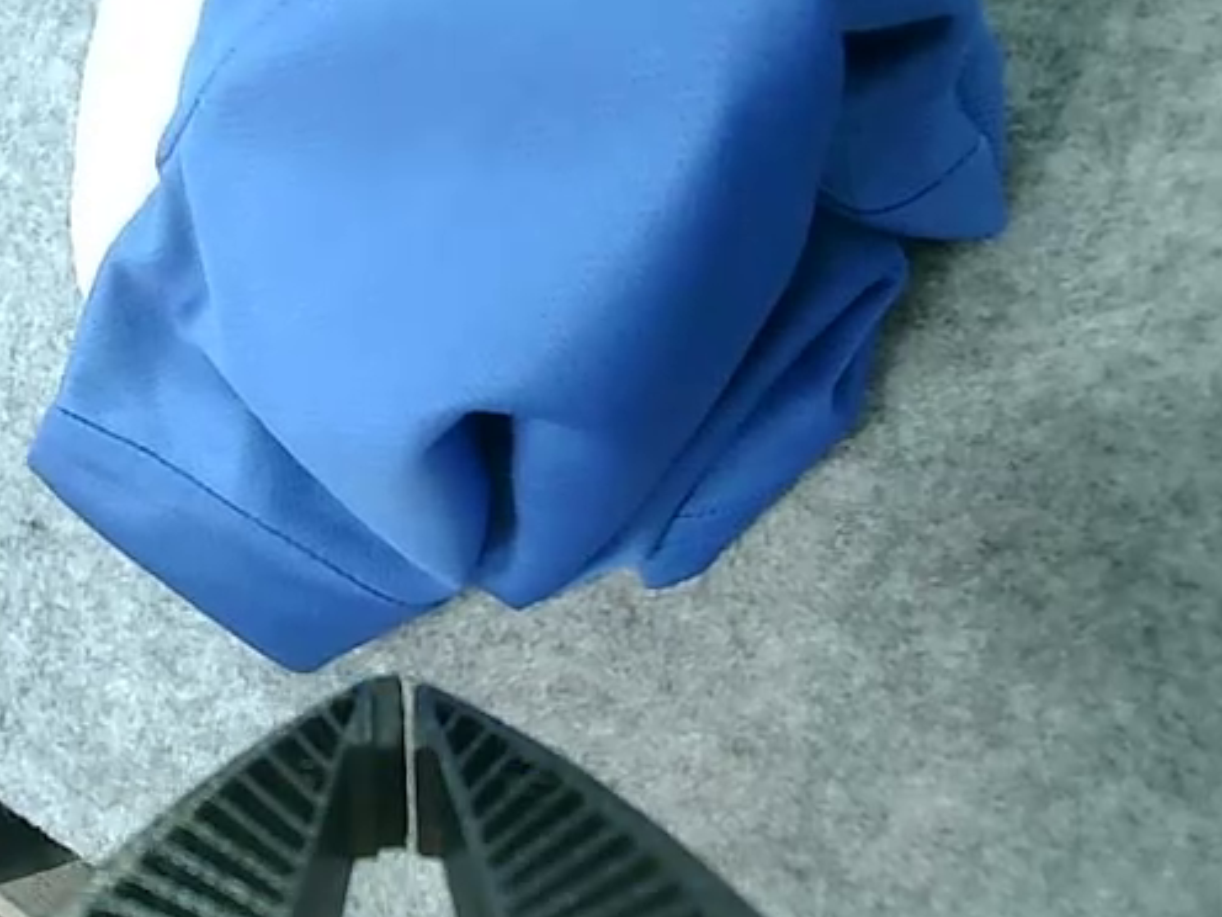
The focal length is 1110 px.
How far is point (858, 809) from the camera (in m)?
0.217
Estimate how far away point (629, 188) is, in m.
0.131
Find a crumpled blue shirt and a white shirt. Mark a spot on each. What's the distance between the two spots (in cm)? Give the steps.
Crumpled blue shirt: pixel (521, 250), depth ≈ 13.9 cm
White shirt: pixel (139, 99), depth ≈ 20.7 cm
Gap across the image ≈ 8.1 cm
Depth gap = 20.7 - 13.9 = 6.8 cm
Total distance = √(gap across the image² + depth gap²) = √(8.1² + 6.8²) = 10.6 cm
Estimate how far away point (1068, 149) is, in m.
0.207
